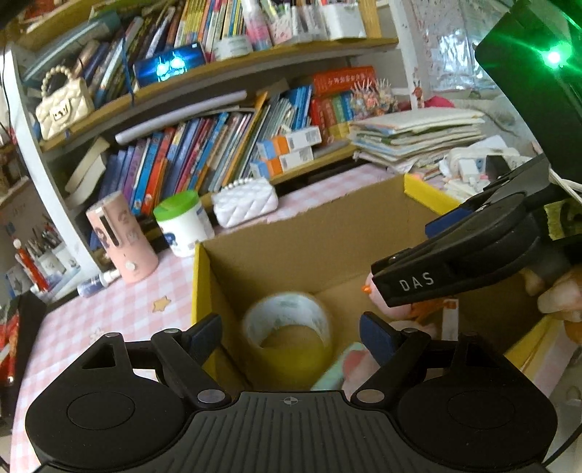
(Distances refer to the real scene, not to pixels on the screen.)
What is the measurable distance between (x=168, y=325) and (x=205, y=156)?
397mm

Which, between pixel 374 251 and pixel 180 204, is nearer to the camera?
pixel 374 251

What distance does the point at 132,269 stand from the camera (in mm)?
443

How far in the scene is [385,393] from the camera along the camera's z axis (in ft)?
0.20

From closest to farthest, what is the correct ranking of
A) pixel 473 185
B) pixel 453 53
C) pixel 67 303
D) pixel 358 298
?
1. pixel 358 298
2. pixel 473 185
3. pixel 67 303
4. pixel 453 53

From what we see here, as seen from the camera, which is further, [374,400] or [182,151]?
[182,151]

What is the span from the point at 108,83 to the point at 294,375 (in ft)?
2.03

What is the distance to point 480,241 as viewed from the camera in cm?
8.3

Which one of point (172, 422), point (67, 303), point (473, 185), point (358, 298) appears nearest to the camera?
point (172, 422)

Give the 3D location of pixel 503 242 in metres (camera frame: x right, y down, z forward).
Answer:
(0.076, -0.003, 0.076)

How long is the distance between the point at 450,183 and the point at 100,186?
0.75m

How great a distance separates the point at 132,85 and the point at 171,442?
633mm

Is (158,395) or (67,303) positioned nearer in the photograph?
(158,395)

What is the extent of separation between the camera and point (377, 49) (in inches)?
23.64

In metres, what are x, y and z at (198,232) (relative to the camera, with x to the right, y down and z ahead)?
(-0.169, -0.033, 0.465)

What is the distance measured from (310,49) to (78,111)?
516 mm

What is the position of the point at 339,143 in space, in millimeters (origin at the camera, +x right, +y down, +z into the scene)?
(128, -291, 690)

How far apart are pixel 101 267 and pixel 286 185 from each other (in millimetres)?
480

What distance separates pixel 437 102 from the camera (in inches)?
26.17

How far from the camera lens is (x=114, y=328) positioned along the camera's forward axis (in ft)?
1.19

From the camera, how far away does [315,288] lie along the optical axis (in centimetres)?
31.2

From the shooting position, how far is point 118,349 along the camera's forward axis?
0.243 ft

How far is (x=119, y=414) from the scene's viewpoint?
0.05m
